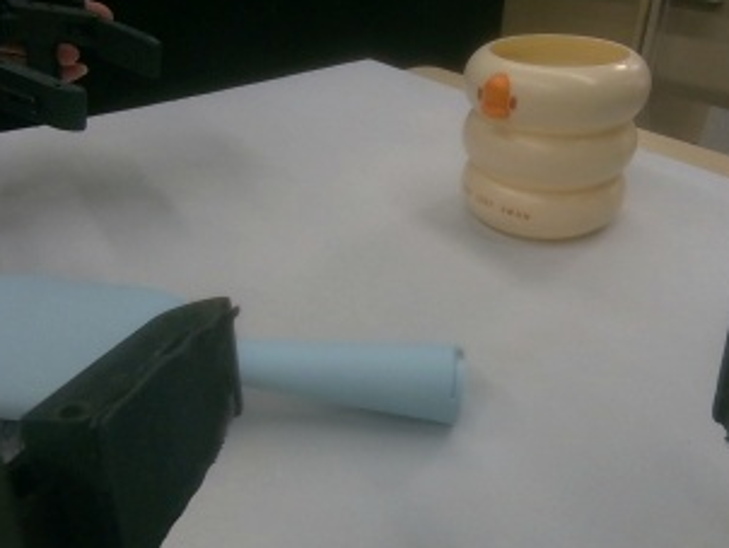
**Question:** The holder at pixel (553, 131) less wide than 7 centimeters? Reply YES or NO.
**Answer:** NO

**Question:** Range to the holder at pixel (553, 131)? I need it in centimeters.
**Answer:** 27.3 centimeters

